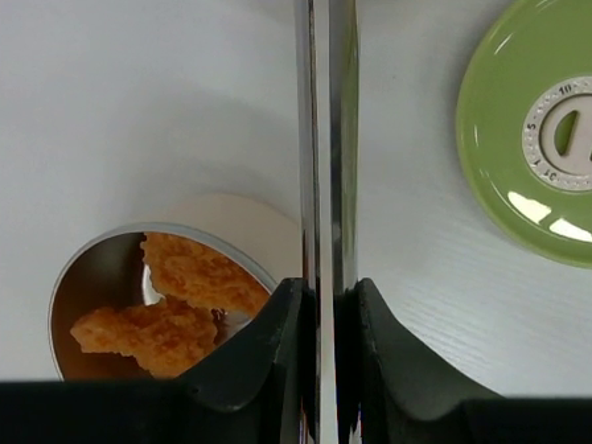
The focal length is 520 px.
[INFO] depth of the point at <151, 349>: 23 centimetres
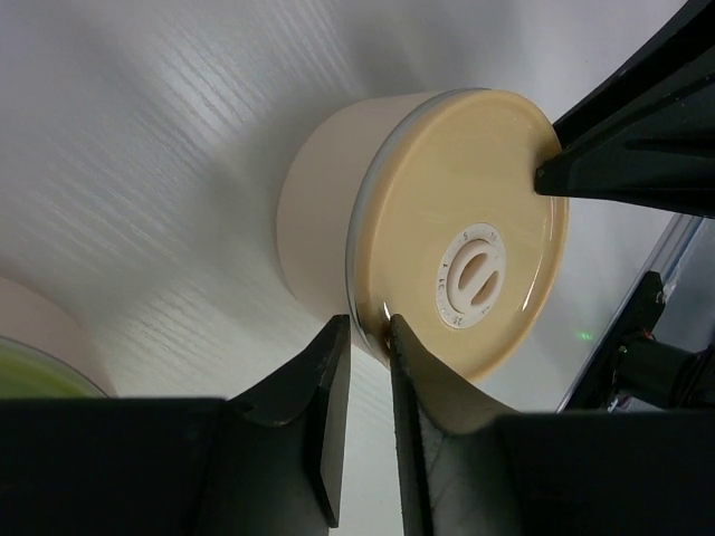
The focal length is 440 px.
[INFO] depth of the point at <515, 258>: 18 centimetres
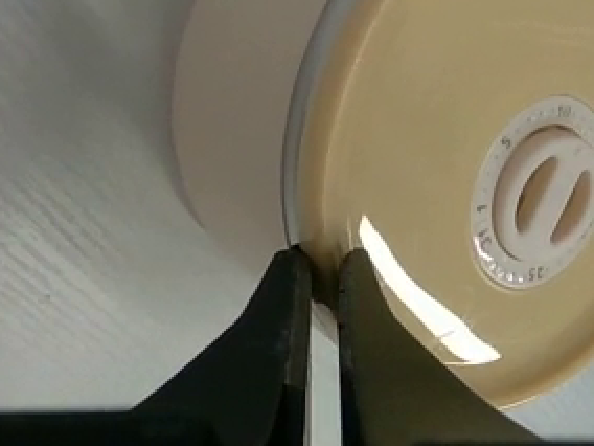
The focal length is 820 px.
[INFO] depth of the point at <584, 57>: 16 centimetres
